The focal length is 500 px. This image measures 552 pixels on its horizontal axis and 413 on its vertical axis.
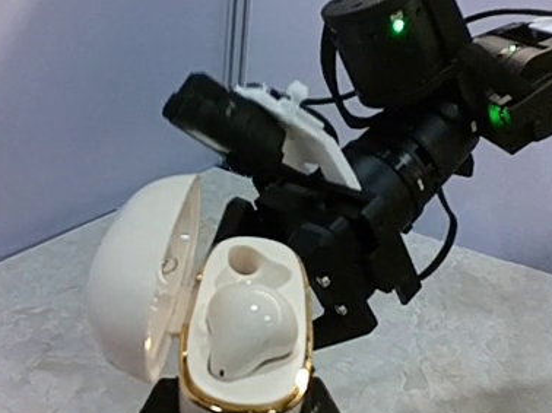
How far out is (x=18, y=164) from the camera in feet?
1.97

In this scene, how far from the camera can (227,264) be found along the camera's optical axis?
0.10m

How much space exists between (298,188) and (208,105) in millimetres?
68

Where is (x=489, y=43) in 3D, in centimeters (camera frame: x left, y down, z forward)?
(-13.9, -10.1, 28.7)

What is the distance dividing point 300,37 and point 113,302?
2.819ft

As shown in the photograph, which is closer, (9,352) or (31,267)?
(9,352)

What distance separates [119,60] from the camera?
69.8cm

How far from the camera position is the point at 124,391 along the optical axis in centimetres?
44.1

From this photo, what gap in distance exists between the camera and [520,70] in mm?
256

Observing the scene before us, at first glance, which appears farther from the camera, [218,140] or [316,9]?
[316,9]

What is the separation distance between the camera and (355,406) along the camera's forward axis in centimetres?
46.1

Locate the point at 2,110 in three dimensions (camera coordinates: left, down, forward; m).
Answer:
(0.344, -0.115, 0.551)

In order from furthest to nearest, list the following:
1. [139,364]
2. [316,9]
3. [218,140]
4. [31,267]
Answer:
[316,9] → [31,267] → [218,140] → [139,364]

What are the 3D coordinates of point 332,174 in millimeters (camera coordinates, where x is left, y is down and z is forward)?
(-26, -15, 231)

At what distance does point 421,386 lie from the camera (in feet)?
1.61

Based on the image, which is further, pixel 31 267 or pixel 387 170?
pixel 31 267

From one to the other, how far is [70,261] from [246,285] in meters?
0.60

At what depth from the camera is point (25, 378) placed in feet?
1.40

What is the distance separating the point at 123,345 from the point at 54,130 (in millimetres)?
638

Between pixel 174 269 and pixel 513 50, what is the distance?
26.6 cm

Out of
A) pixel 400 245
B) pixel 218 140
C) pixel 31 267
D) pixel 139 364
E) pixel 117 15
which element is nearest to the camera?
pixel 139 364

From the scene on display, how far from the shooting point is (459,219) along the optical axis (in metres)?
0.82

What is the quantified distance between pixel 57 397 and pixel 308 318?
0.42 m
